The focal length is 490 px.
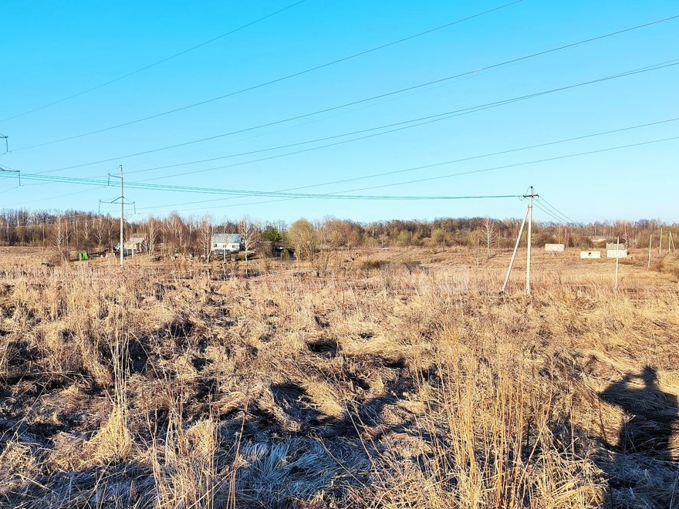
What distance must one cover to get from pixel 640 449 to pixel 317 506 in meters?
3.03

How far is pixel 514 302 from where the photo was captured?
12.4 meters

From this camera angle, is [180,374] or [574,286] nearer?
[180,374]

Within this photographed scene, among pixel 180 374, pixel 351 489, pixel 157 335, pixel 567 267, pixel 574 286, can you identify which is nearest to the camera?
pixel 351 489

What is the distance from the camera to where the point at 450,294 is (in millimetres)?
12081

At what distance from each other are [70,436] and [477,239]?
45.4m

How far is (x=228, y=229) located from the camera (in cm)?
6599

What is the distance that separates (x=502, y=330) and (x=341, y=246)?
41.3 meters

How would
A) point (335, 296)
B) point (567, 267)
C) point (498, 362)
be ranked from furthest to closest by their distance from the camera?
point (567, 267) → point (335, 296) → point (498, 362)

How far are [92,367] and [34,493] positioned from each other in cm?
311

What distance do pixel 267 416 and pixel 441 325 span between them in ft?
14.4

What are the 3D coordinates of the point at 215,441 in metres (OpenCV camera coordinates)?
(-0.98, 1.48, 3.92)

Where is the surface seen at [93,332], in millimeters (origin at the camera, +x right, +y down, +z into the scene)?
(-3852, 1232, 7810)

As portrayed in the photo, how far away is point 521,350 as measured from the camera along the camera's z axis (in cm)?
647

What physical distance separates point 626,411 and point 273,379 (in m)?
3.94

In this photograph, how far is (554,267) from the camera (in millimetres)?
36104

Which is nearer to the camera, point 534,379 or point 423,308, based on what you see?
point 534,379

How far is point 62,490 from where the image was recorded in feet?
11.1

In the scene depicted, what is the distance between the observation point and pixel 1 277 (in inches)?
614

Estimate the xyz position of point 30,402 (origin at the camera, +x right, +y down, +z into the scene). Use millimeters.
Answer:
(-3242, 1562, 5239)

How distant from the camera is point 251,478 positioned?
351 centimetres

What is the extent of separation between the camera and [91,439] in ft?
13.6

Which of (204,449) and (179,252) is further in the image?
(179,252)
